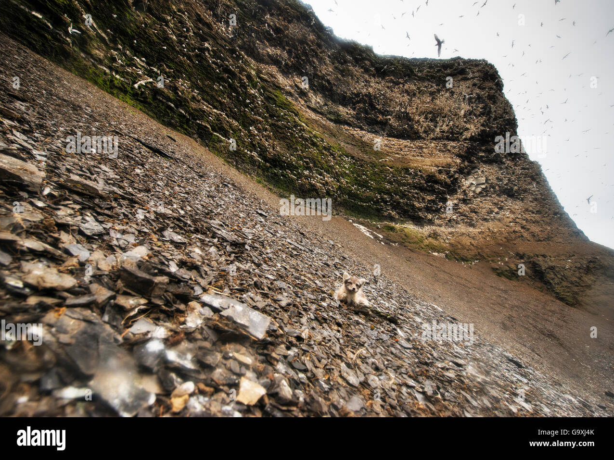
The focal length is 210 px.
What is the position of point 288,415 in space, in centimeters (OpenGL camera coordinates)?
(-19, -192, -220)

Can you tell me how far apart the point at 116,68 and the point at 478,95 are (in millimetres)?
48465

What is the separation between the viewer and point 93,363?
1.65 meters

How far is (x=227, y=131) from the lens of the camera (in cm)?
2071

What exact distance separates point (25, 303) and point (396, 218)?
98.9 ft

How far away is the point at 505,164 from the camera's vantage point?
106ft

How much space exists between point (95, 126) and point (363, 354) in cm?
1125

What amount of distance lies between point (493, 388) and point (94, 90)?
2304cm

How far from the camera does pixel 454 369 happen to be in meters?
5.18

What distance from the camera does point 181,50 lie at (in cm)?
1929

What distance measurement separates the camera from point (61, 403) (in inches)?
52.6

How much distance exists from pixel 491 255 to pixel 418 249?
8.48m

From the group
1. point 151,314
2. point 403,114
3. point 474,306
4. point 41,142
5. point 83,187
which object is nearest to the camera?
point 151,314

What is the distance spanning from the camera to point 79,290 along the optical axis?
83.3 inches

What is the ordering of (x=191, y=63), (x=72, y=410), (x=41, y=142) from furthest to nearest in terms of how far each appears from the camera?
(x=191, y=63) → (x=41, y=142) → (x=72, y=410)

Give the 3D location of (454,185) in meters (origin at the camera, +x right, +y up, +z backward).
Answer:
(21.06, 6.34, -30.86)

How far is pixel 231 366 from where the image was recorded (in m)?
2.28

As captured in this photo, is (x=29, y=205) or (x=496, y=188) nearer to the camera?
(x=29, y=205)

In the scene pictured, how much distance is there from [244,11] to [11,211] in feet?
129

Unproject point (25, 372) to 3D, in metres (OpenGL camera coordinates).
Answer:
(-1.81, -0.92, -1.36)

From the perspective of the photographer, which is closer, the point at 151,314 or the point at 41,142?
the point at 151,314

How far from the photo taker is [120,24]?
1626cm

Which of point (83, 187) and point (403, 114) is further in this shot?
point (403, 114)
